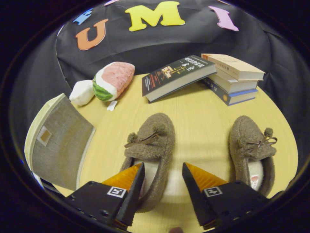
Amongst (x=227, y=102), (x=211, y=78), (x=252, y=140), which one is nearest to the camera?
(x=252, y=140)

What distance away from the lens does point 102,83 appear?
33.6cm

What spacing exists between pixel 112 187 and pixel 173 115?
24.3 cm

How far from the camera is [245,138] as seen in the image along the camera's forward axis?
12.2 centimetres

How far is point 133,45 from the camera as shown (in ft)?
1.640

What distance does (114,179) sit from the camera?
0.290 ft

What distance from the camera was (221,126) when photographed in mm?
213

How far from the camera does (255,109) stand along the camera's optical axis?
221 millimetres

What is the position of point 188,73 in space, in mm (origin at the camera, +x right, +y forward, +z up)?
(101, 290, 159)

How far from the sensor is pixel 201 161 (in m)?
0.162

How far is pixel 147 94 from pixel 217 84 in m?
0.245

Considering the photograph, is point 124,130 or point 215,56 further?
point 215,56

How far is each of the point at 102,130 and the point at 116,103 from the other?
0.153 meters

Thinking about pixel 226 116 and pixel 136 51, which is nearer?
pixel 226 116

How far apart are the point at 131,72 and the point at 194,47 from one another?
1.380 feet

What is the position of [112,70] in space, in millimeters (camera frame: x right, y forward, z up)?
(-185, 381, 221)

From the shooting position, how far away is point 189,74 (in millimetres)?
285
